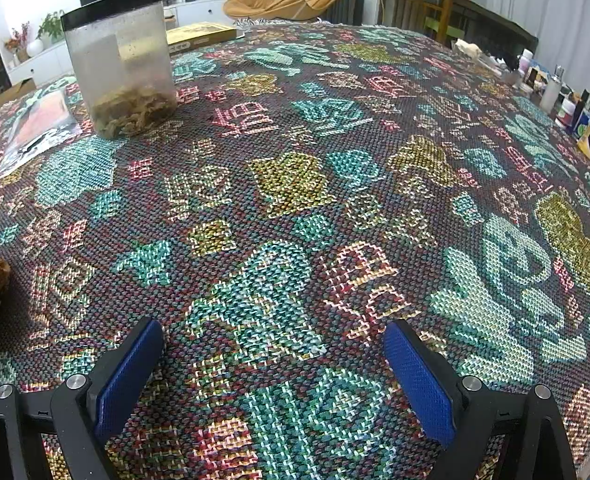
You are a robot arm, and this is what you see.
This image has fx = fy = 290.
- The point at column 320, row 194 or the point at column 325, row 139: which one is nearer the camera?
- The point at column 320, row 194.
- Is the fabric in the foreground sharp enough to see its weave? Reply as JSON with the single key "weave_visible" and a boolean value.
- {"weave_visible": true}
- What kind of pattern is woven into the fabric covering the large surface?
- It has scattered motifs and symbols in teal, gold, red and cream on a dark background.
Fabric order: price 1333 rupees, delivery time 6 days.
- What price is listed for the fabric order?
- The listed price is 1333 rupees.
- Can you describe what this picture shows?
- Two dark gripper fingers with blue pads reach over a surface covered in colorful patterned fabric, with a clear jar at the upper left and assorted bottles at the right edge.
